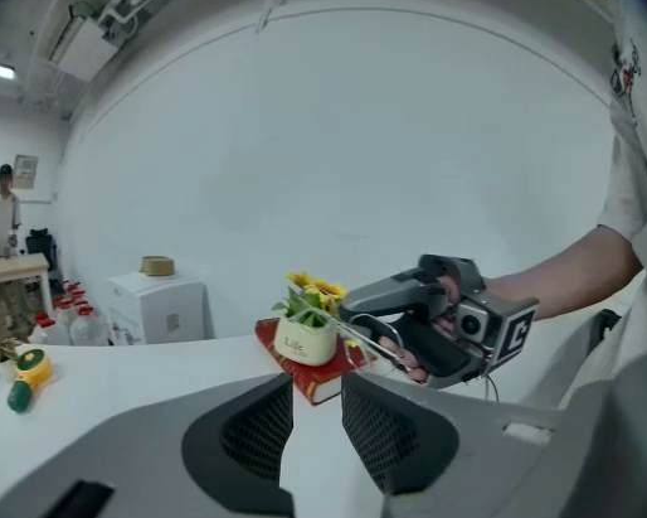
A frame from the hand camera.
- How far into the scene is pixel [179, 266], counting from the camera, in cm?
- The distance between the lens and pixel [179, 266] is 75.1 centimetres.
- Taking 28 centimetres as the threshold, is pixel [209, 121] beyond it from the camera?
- Yep.
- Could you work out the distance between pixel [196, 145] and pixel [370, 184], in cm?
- As the crow flies, pixel [196, 145] to pixel [370, 184] is 77.1 centimetres.
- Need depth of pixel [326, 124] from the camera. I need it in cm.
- The z-distance from the camera to pixel [326, 124] is 57.7 centimetres.
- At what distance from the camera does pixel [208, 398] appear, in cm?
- Pixel [208, 398] appears at a camera distance of 6.1 centimetres.
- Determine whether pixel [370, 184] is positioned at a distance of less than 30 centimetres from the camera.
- Nope.
